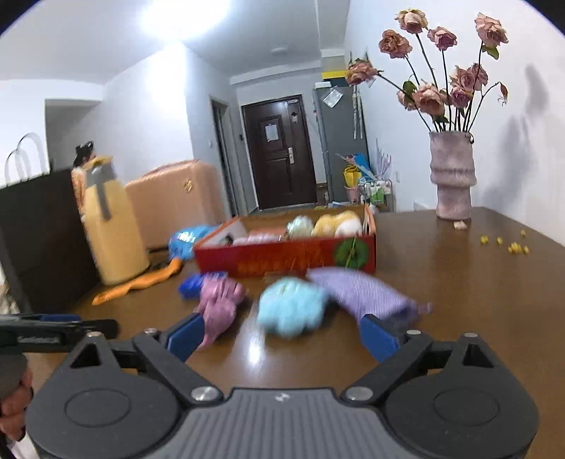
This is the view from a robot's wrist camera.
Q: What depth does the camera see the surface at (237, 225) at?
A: 64.9 cm.
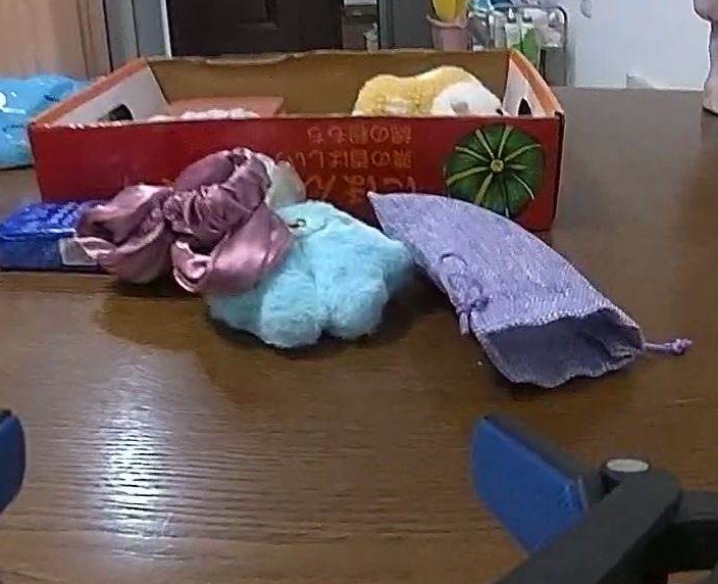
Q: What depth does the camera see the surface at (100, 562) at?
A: 22.2 cm.
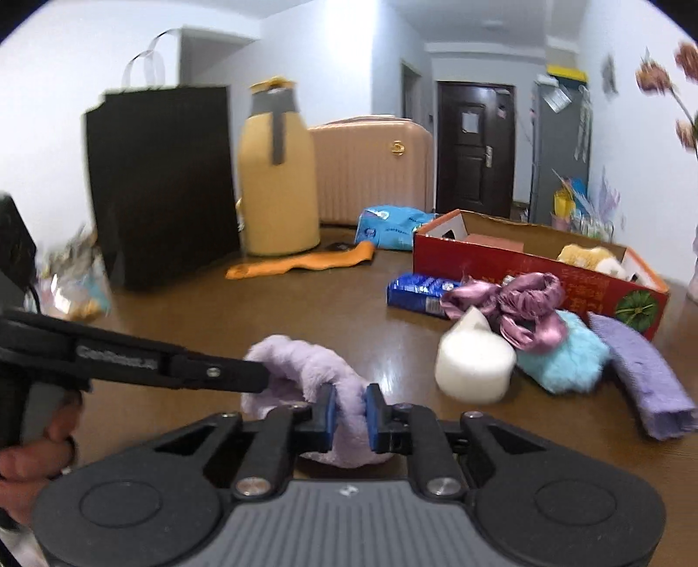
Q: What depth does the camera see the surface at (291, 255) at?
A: 54.5 cm.
